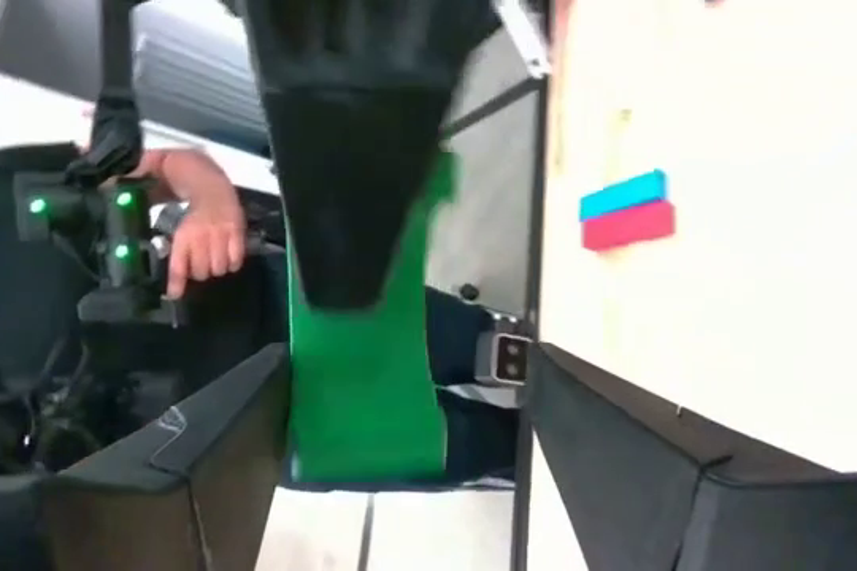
1. Would you say the blue block at <637, 191> or the green block at <365, 413> is closer to the gripper's fingertips?
green block
2. Which lateral side of the red block at <640, 222>, as seen in the photo, are the fingertips on?
left
3. To place the green block at <365, 413> at the red block at <640, 222>, would a person move it down or up in the picture?
up
4. If the gripper picked up the red block at <640, 222>, would it bring it closer to the camera or farther from the camera to place it at the green block at <365, 413>?
closer
